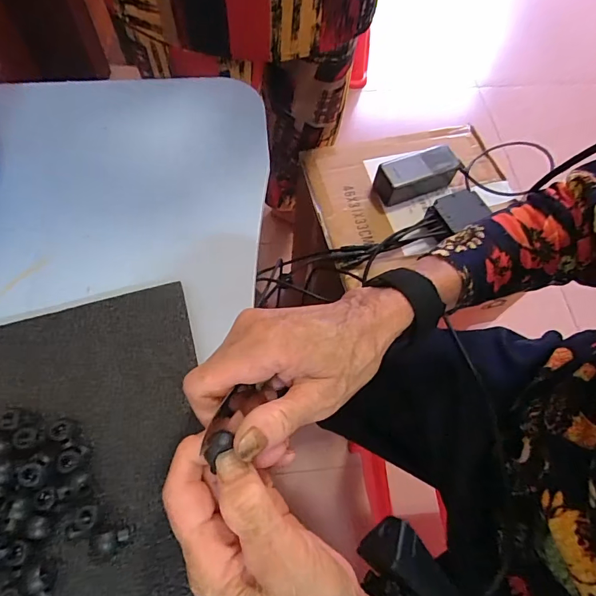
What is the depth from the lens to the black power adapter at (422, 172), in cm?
70.6
